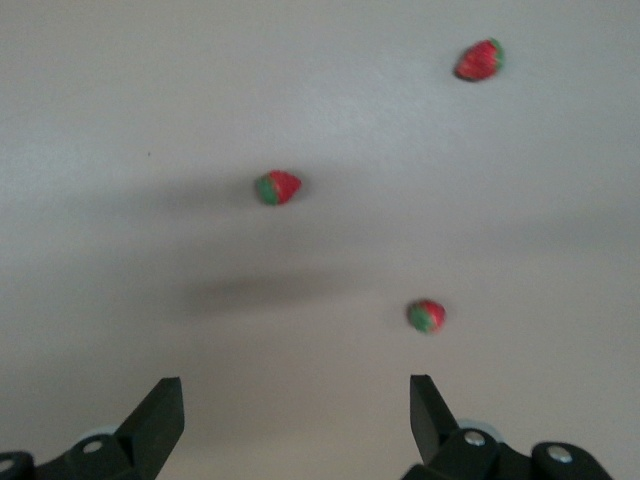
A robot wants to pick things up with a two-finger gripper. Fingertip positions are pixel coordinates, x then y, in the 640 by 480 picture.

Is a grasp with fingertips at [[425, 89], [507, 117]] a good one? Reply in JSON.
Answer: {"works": false, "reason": "misses"}

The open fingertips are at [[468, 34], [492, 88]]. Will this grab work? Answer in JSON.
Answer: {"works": true}

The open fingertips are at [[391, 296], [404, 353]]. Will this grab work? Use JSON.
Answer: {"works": false, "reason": "misses"}

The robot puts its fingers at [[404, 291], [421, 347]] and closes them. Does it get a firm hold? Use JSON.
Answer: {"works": false, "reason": "slips"}

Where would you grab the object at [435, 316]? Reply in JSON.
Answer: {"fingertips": [[404, 307], [447, 325]]}

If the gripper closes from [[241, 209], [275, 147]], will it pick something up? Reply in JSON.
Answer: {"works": false, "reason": "slips"}

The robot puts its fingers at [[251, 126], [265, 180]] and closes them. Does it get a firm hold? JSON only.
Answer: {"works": false, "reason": "finger_hits_object"}

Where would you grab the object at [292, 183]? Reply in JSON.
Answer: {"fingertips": [[260, 162], [295, 208]]}

